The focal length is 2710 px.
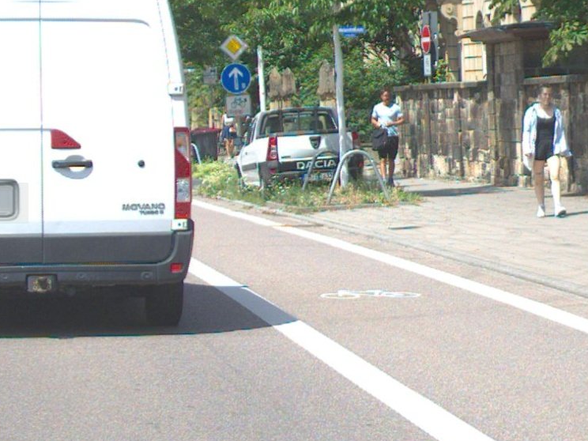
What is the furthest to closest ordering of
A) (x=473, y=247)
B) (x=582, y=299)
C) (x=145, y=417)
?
(x=473, y=247) > (x=582, y=299) > (x=145, y=417)

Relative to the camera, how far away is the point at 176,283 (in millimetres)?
18504

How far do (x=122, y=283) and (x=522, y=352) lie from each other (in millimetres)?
3451

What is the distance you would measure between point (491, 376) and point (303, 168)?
28.3m

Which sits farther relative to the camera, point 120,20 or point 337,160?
point 337,160

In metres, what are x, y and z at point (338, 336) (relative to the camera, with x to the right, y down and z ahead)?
(0.28, 0.73, 17.29)

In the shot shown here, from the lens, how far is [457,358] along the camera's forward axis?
52.0 feet

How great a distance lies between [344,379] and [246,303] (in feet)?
17.0

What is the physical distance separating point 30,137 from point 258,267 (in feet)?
21.6

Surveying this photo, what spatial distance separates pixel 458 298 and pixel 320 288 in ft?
5.03

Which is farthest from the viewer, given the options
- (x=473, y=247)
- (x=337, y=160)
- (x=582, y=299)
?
(x=337, y=160)

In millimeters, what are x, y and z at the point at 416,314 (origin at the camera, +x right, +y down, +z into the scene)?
(853, 649, 18878)

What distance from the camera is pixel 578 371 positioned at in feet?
49.3

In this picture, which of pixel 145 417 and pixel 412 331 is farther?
pixel 412 331

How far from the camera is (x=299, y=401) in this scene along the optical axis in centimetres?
1373

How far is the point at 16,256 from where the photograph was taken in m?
17.5

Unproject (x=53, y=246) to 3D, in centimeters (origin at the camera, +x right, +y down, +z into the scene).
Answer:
(-155, 17, 1754)

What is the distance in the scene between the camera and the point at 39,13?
689 inches

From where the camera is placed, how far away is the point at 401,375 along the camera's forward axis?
14961 millimetres

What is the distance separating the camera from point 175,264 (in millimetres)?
17596

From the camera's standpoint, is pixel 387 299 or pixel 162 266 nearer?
pixel 162 266

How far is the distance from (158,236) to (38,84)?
1.24m

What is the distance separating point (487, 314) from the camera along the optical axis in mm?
18800
